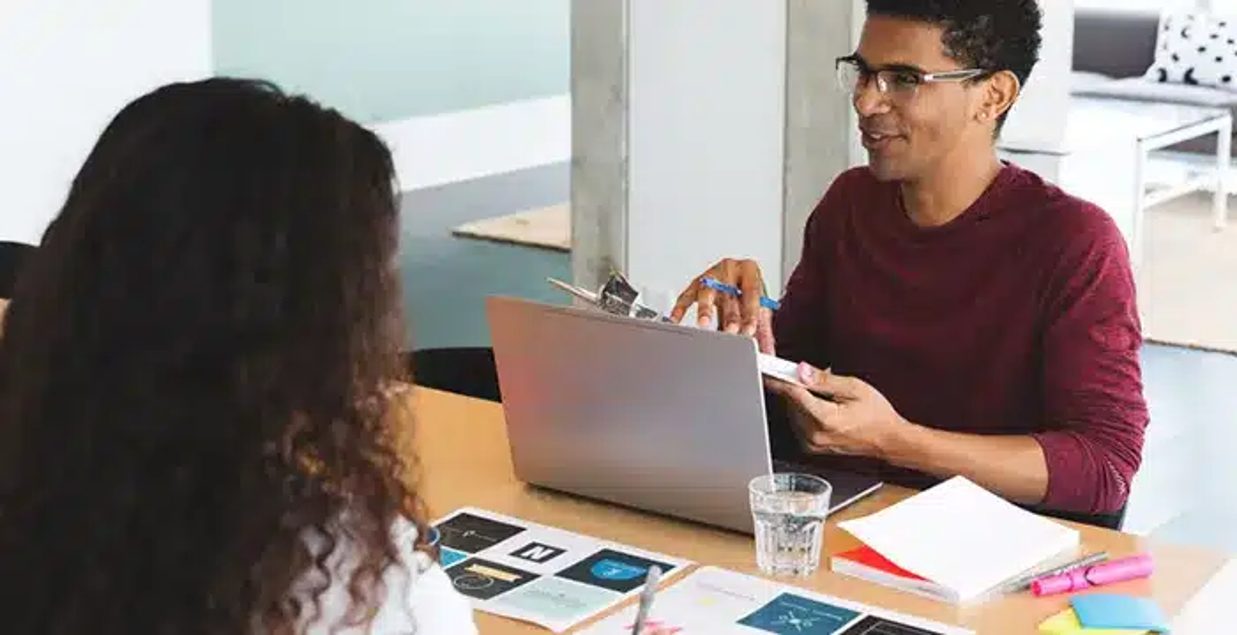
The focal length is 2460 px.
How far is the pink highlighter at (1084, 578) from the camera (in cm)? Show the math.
Opposite edges: (1030, 589), (1153, 563)
True size ≈ 11.4 cm
Apparent size = sqrt((1153 - 1030)^2 + (589 - 563)^2) = 126 px
Depth = focal length * true size / apparent size = 2460 * 11.4 / 126 = 222.6 cm
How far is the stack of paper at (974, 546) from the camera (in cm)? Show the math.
Opposite edges: (838, 525), (1079, 545)
True size ≈ 22.5 cm
Apparent size = sqrt((1079 - 838)^2 + (545 - 525)^2) = 242 px
Depth = focal length * true size / apparent size = 2460 * 22.5 / 242 = 228.7 cm
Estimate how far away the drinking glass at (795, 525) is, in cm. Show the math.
Opposite edges: (790, 472), (790, 577)
True size ≈ 9.6 cm
Apparent size = 577 - 472 = 105 px
Depth = focal length * true size / apparent size = 2460 * 9.6 / 105 = 224.9 cm
